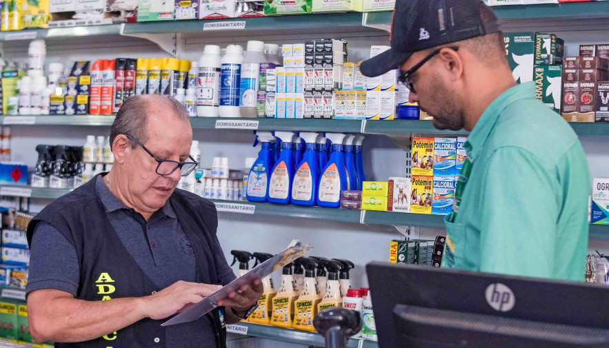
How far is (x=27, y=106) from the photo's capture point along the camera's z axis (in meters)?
4.02

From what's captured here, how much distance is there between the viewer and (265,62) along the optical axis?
3264mm

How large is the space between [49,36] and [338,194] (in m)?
2.09

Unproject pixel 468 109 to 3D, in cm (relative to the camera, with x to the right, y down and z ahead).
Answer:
(34, -13, 135)

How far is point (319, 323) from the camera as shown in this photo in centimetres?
99

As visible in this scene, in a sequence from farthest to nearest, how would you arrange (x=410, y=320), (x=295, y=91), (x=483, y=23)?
(x=295, y=91), (x=483, y=23), (x=410, y=320)

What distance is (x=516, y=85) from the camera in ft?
4.22

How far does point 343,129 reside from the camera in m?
2.97

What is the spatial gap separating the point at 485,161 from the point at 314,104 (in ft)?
6.30

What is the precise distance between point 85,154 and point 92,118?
22 centimetres

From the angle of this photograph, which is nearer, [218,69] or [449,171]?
[449,171]

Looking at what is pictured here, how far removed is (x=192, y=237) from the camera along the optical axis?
7.09ft

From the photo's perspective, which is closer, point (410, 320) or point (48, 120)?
point (410, 320)

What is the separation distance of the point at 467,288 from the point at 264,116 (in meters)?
2.47

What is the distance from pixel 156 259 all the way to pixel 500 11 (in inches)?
66.4

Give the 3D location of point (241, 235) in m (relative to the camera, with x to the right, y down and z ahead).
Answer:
(-0.37, 0.36, 3.85)

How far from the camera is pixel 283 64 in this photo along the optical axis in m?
3.27

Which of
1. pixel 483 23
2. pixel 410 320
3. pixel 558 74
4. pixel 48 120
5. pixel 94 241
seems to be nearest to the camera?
pixel 410 320

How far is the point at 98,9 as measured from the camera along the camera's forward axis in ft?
12.4

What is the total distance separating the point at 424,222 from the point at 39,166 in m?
2.44

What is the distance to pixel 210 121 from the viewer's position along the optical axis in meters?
3.34

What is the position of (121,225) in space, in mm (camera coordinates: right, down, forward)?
(-560, 158, 2014)

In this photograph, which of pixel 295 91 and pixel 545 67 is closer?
pixel 545 67
